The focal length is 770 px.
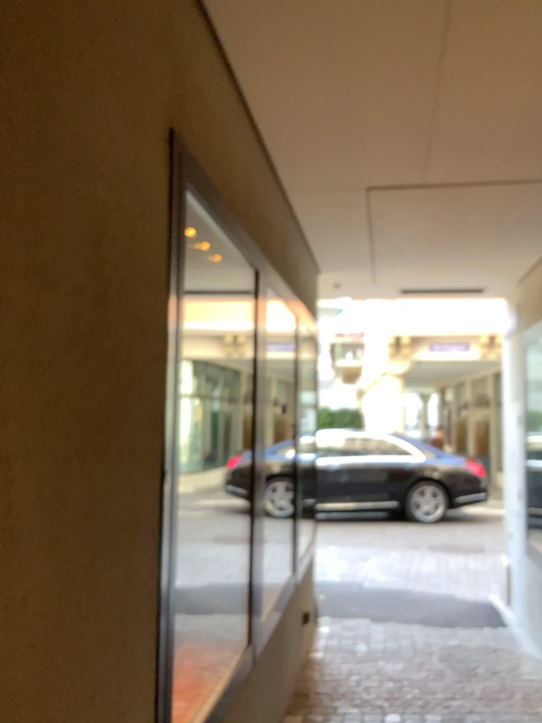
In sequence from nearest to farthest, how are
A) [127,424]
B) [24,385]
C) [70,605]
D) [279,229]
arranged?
[24,385], [70,605], [127,424], [279,229]

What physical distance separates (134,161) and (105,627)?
903 millimetres

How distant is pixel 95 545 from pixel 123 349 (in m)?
0.37

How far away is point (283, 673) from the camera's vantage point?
3.72m

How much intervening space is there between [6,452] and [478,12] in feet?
5.60

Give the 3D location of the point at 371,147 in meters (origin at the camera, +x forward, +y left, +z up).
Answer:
(3.06, -0.40, 0.85)

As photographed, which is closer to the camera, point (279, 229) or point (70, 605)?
point (70, 605)

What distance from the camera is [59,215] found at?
1.22 metres

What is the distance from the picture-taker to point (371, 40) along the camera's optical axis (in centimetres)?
220

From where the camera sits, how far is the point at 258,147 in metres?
3.07

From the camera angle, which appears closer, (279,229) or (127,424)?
(127,424)

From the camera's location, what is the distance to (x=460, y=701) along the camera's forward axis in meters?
4.01

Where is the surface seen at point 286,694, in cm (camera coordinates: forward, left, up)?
(373, -8, -162)

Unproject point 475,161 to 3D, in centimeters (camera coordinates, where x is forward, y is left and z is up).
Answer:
(321, -86, 84)

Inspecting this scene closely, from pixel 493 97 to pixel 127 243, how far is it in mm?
1590

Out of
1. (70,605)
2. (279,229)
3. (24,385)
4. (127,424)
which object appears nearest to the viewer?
(24,385)

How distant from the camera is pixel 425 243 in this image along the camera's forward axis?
4870mm

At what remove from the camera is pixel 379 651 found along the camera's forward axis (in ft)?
15.6

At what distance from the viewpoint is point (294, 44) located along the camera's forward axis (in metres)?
2.25

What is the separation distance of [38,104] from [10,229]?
0.70 ft

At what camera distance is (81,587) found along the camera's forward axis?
1304mm

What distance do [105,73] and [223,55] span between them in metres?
1.03
